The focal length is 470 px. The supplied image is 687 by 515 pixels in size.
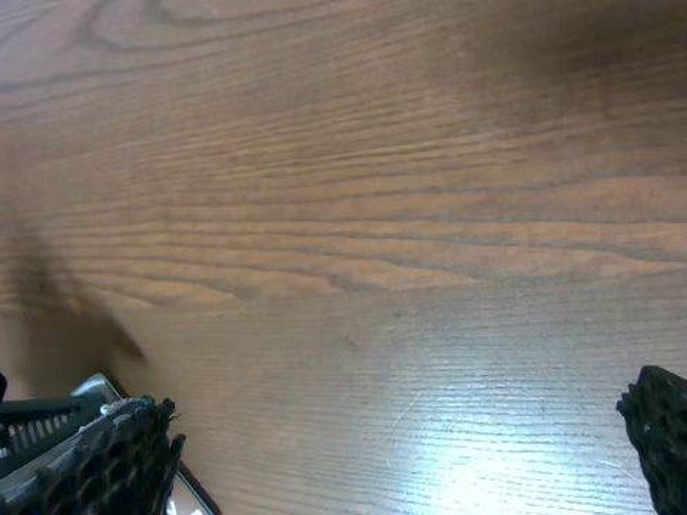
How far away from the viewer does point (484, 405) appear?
0.27 m

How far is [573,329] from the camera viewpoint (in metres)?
0.25

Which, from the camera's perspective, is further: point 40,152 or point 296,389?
point 40,152

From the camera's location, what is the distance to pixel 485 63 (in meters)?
0.27

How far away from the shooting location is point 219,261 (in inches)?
14.13

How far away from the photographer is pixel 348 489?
306mm

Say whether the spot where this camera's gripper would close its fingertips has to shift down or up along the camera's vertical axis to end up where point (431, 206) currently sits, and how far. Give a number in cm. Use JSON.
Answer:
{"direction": "up", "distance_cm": 6.6}

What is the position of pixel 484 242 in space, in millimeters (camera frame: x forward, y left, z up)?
(271, -84, 9)

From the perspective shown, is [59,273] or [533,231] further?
[59,273]

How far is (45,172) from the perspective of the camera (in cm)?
45.4

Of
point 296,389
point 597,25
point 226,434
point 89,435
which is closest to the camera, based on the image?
point 89,435

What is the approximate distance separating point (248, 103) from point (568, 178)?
9.11 inches

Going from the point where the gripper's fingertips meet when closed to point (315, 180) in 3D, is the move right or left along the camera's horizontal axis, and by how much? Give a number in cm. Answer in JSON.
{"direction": "left", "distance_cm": 2.6}

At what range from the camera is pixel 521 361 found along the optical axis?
0.26 m

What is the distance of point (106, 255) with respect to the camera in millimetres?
415

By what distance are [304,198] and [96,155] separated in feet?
0.71

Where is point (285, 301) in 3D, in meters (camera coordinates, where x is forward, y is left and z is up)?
(0.332, 0.040, -0.031)

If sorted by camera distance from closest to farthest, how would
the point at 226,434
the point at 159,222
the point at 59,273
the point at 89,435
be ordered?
the point at 89,435 → the point at 226,434 → the point at 159,222 → the point at 59,273

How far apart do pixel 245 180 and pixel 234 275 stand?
0.231 ft

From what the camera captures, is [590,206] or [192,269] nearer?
[590,206]

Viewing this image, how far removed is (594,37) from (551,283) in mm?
139

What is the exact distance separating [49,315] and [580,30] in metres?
0.48

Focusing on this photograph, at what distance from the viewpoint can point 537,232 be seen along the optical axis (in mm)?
257

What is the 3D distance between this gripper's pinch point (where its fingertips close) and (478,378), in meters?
0.19

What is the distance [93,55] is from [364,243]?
12.46 inches

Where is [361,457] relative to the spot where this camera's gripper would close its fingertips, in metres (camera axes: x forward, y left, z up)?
(0.208, -0.005, -0.096)

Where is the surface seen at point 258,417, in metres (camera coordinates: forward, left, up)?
(0.340, 0.060, -0.115)
